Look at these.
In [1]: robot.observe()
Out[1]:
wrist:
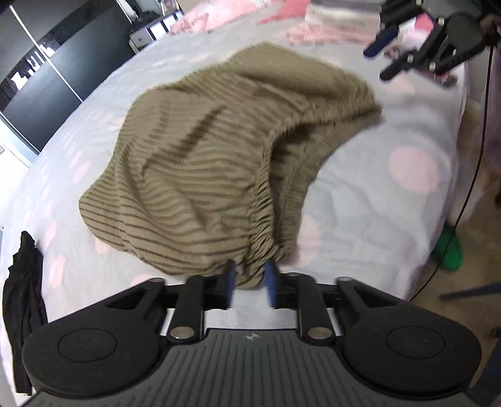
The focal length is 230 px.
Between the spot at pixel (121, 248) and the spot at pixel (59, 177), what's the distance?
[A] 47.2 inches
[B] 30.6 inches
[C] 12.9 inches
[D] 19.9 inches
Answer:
[D]
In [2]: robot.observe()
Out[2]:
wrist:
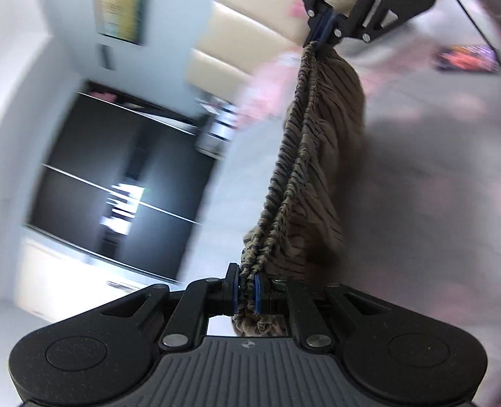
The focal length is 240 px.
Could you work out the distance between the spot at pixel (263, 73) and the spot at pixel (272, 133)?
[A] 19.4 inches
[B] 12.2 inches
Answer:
[A]
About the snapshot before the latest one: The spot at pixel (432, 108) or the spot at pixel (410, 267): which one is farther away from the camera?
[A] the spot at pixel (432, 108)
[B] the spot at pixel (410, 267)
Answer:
[A]
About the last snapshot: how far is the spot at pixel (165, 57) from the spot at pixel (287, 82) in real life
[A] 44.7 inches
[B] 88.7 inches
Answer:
[A]
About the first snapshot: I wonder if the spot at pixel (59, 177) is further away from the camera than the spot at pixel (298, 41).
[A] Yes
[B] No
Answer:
[A]
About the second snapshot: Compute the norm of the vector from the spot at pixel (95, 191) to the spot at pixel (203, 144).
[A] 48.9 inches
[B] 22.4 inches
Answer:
[A]
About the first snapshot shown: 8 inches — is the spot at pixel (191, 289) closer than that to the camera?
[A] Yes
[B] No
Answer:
[A]
